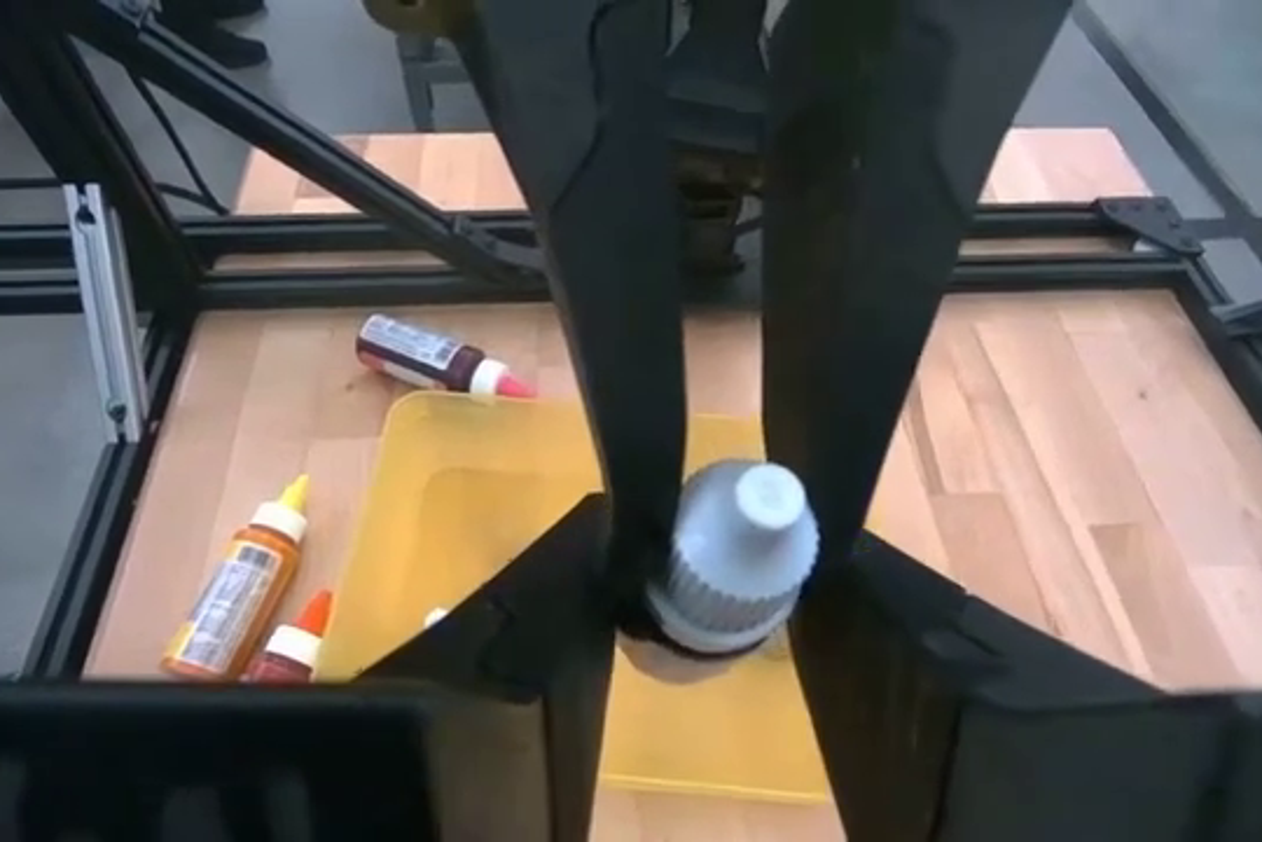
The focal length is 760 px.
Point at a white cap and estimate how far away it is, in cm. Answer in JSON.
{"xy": [725, 595], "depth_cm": 7.8}
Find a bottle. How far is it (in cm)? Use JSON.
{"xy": [206, 656], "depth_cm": 36.3}
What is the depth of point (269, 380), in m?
0.50
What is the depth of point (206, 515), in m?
0.44
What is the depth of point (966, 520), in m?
0.46
